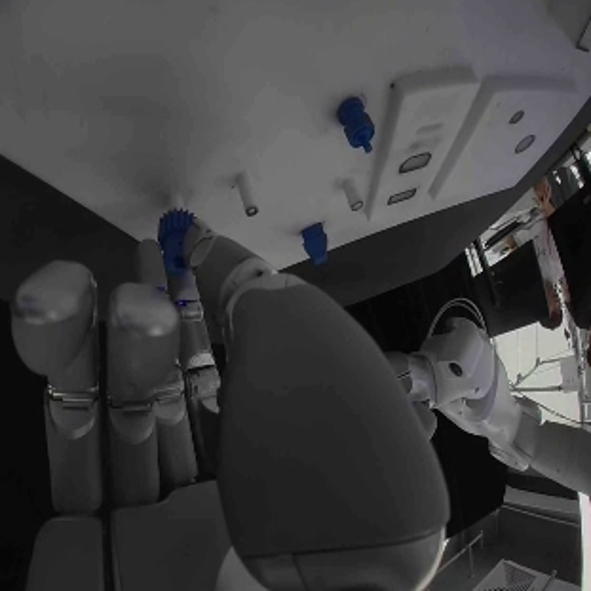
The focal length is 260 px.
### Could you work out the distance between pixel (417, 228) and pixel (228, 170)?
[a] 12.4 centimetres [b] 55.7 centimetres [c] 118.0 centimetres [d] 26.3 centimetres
d

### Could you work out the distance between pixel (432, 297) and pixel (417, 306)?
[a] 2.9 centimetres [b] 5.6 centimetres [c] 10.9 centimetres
c

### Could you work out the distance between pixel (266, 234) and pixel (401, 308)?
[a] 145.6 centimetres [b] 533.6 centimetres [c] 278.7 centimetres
a

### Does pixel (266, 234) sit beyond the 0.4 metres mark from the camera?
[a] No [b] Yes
a

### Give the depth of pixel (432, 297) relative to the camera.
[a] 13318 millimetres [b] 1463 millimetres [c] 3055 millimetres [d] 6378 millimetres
b

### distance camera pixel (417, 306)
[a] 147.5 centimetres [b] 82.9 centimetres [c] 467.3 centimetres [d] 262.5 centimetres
a

